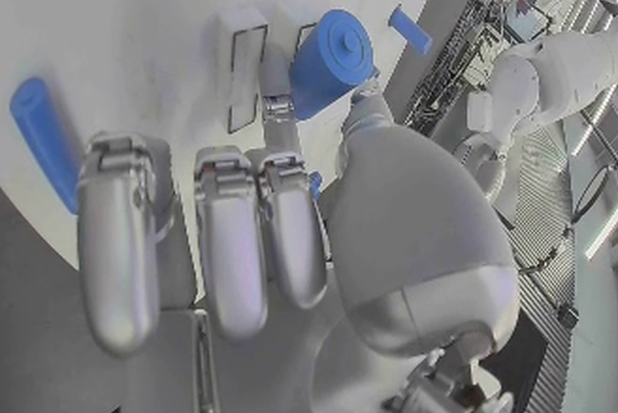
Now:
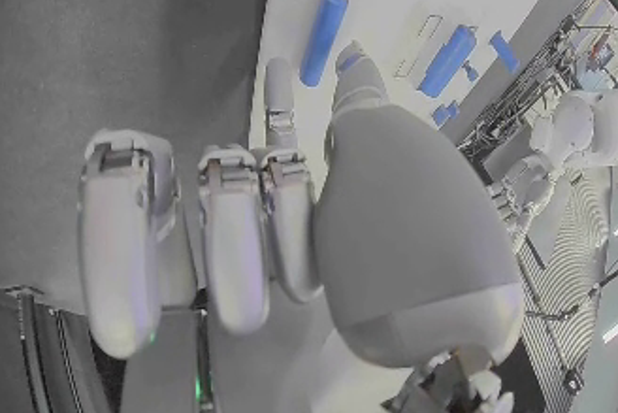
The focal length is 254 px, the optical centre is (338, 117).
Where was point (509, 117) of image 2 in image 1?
[446, 86]
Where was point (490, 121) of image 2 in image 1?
[428, 95]
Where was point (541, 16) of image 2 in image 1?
out of view
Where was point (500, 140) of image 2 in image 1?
[442, 110]
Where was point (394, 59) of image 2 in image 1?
[224, 112]
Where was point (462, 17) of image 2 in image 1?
[326, 11]
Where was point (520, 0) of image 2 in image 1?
out of view
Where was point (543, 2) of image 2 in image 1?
out of view
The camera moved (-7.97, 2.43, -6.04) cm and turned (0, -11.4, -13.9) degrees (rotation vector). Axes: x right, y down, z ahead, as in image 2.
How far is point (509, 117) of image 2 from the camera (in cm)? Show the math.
Same point in image 1: (446, 86)
Lens distortion: too large to triangulate
Estimated depth ≈ 77.0 cm
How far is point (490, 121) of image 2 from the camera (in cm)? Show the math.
Same point in image 1: (428, 95)
Lens distortion: too large to triangulate
Estimated depth ≈ 77.5 cm
